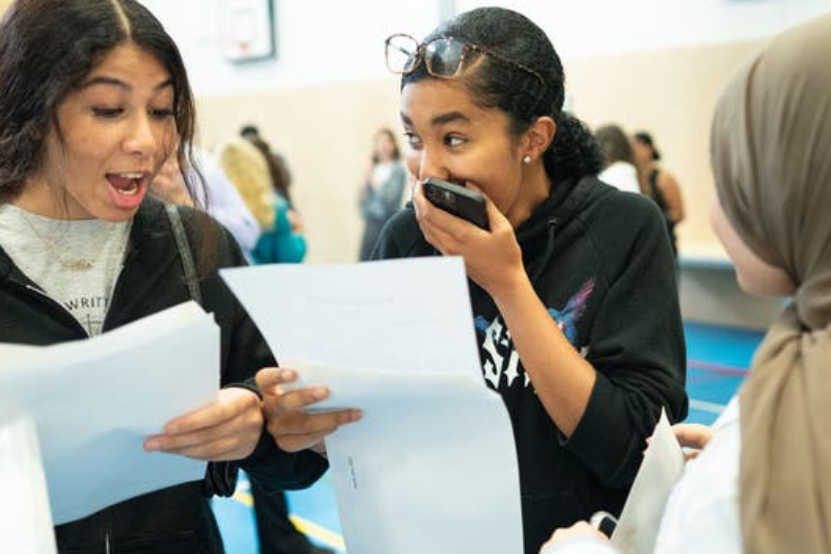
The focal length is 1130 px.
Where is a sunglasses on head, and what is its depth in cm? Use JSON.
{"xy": [439, 55], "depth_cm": 108.9}
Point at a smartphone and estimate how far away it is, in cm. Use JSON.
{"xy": [456, 201], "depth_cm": 105.0}
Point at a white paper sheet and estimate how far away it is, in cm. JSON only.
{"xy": [407, 421], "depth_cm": 97.4}
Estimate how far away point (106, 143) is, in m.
1.027
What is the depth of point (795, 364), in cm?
84.6
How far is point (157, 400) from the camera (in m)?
0.902
